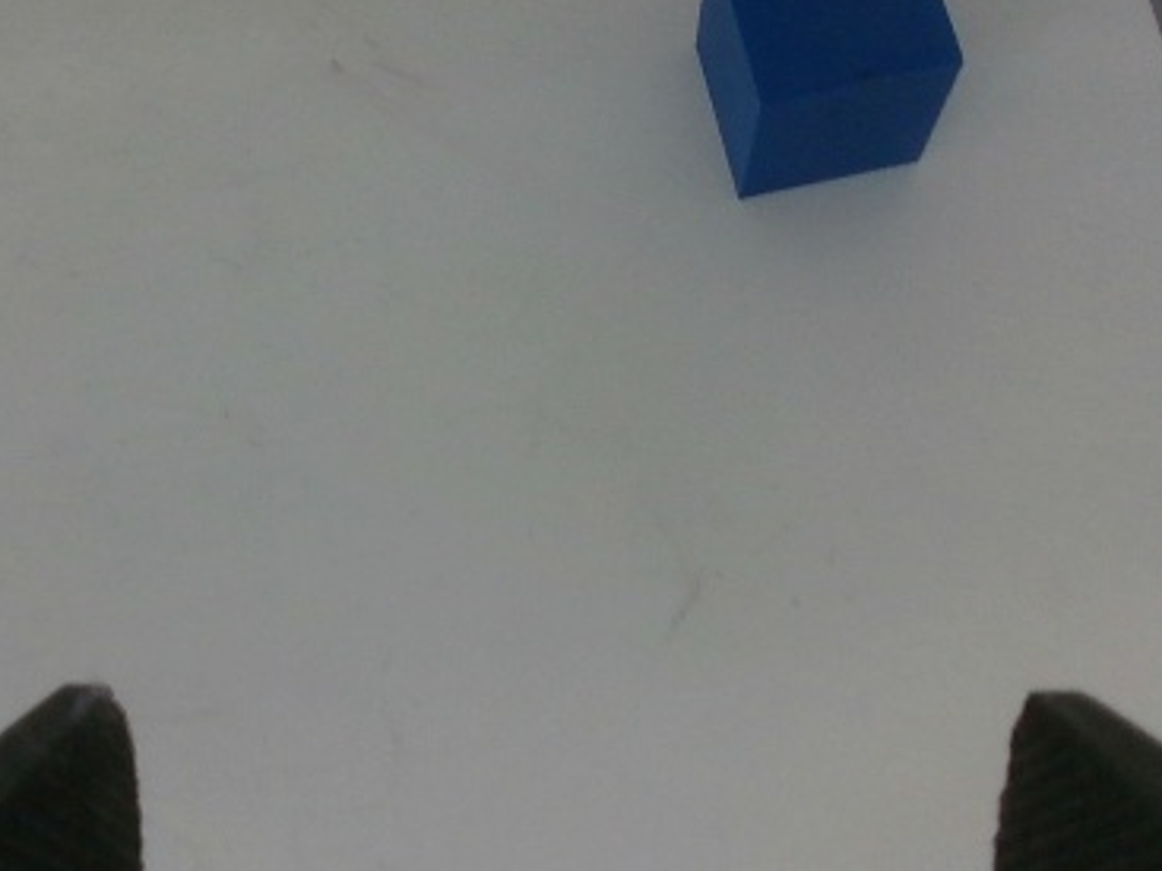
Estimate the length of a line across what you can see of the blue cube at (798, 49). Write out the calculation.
True span ≈ 6.5 cm
Opposite edges: (705, 69), (949, 18)
Apparent span = √((949 - 705)² + (69 - 18)²) = 249 px
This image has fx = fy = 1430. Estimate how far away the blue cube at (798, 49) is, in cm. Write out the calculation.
Depth = focal length · true span / apparent span = 1430 · 6.5 / 249 = 37.3 cm
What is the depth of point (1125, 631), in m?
0.35
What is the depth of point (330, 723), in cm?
35.4
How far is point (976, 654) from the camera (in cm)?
34.8
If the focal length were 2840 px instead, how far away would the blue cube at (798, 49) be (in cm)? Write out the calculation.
Depth = focal length · true span / apparent span = 2840 · 6.5 / 249 = 74.1 cm
